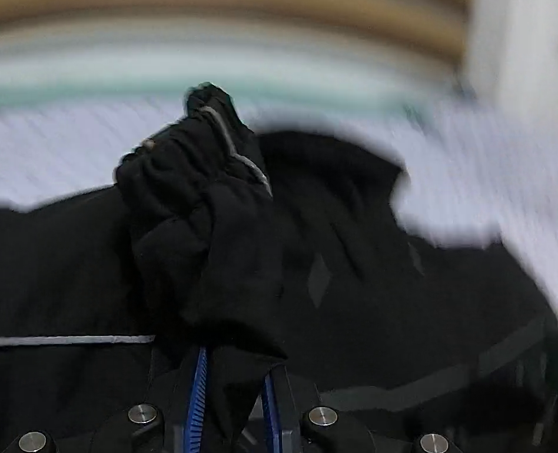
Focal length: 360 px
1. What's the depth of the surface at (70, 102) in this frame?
603 mm
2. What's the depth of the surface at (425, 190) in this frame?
558 mm
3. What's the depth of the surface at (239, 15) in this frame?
726 mm
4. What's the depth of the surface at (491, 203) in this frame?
571 mm
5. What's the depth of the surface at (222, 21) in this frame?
738 mm
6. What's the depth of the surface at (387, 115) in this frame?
883 mm
